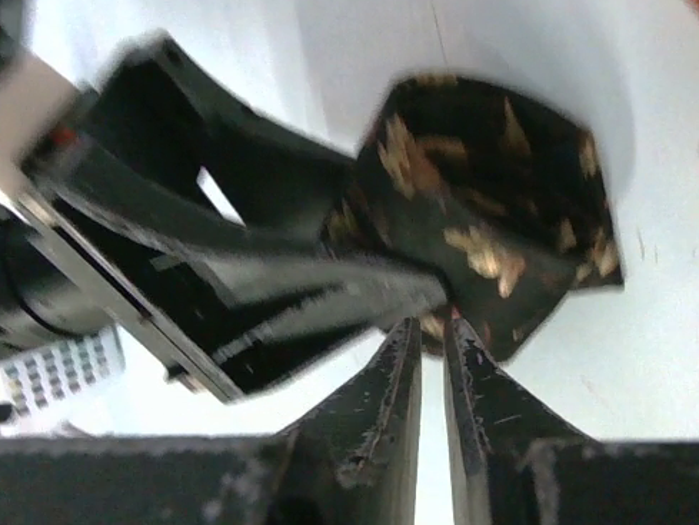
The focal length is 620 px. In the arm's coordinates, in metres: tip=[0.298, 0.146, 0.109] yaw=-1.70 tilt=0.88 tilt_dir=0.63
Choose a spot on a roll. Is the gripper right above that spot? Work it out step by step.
Roll: at (492, 218)
Where the gripper would land: (564, 263)
Gap right in the image ≈ -0.017 m
Gap up in the image ≈ 0.016 m
Image right, in the arm's axes = (cos(yaw), sin(yaw)) = (cos(-1.70), sin(-1.70)) = (-0.129, -0.992)
Image up, in the arm's axes = (-sin(yaw), cos(yaw)) = (0.992, -0.129)
Move = gap right * image right + gap up * image up = -0.017 * (-0.129, -0.992) + 0.016 * (0.992, -0.129) = (0.018, 0.015) m
Goal = tip + move = (0.298, 0.146) + (0.018, 0.015) = (0.316, 0.161) m
Distance to move = sqrt(0.018^2 + 0.015^2) = 0.023 m
Lined up (within 0.02 m)? 0.023 >= 0.02, so no
